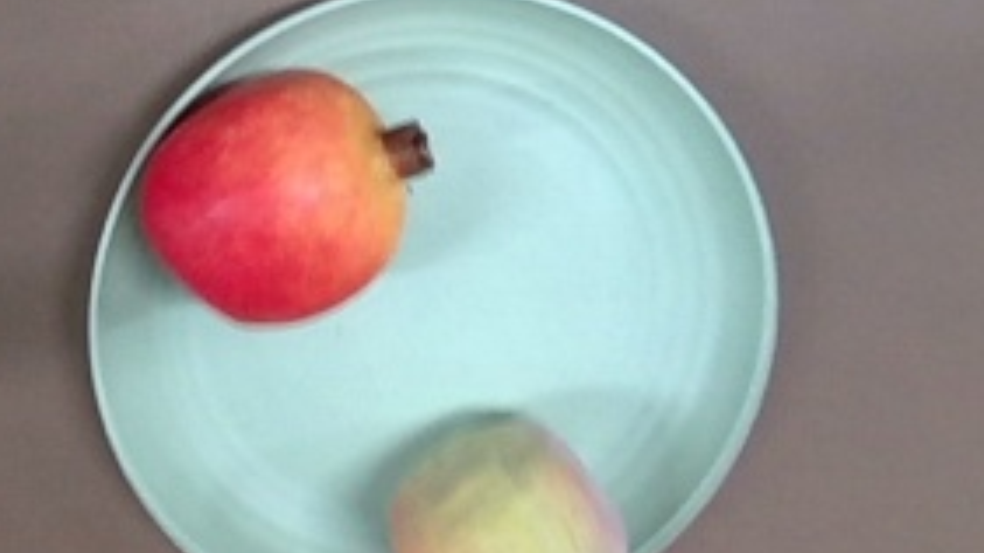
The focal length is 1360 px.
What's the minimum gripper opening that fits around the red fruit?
approximately 78 mm

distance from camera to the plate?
approximately 460 mm

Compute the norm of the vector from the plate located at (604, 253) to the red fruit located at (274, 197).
approximately 128 mm

